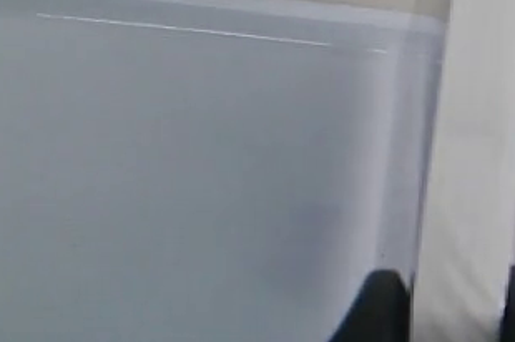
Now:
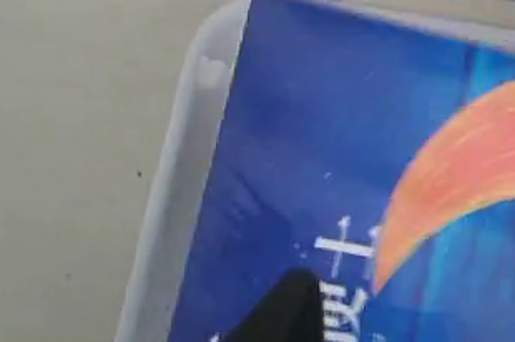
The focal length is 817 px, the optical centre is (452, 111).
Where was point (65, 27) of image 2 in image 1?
out of view
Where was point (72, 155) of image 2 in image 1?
out of view
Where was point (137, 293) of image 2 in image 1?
out of view
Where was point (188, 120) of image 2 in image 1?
out of view
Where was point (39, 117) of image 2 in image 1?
out of view
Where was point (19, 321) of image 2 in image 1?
out of view
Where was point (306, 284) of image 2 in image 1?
on the gripper
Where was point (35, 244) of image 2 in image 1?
out of view
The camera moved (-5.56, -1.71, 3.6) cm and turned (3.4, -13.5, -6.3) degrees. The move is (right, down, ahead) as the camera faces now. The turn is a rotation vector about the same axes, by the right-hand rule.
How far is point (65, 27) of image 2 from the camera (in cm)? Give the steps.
Same point in image 1: out of view, so can't triangulate
Estimated depth: about 33.4 cm
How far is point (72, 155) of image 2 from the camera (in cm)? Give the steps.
Same point in image 1: out of view, so can't triangulate
Estimated depth: about 32.3 cm
